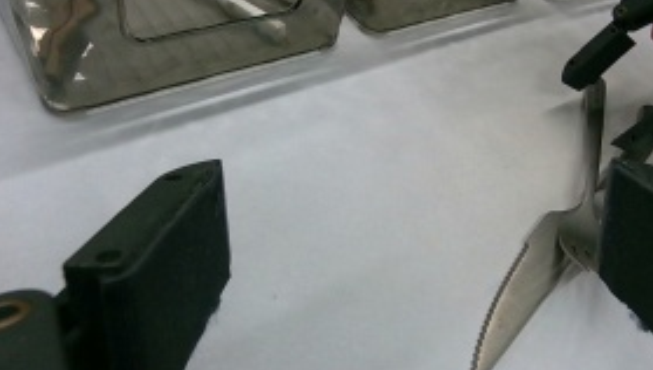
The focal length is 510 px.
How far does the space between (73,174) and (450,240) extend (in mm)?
156

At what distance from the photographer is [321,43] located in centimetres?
27.8

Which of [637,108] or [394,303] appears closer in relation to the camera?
[394,303]

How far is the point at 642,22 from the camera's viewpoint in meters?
0.249

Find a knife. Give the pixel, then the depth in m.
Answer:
[527, 282], 0.211 m

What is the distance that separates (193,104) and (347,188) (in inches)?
3.27

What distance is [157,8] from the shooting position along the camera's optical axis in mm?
279

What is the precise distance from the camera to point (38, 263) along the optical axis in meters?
0.184

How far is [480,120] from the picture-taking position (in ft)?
0.896

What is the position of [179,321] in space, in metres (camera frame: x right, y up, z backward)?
(-0.022, -0.020, -0.079)

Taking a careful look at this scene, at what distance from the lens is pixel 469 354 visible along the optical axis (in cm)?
18.9

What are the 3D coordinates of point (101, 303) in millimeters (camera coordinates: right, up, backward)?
(-27, -14, -66)

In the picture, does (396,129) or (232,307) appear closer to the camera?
(232,307)

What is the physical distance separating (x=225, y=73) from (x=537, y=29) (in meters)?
0.227

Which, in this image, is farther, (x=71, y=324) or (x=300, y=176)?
(x=300, y=176)

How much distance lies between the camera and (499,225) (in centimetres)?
22.9

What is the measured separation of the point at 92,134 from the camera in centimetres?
22.2

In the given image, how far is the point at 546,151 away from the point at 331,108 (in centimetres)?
11.9
